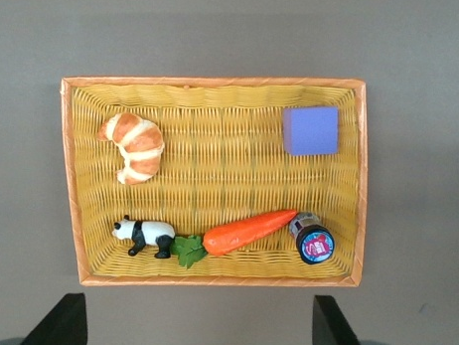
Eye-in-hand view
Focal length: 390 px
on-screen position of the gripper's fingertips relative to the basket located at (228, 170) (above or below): Below.
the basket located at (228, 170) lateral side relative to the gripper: Right.
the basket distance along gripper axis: 408mm.
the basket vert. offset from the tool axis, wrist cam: 29mm up.
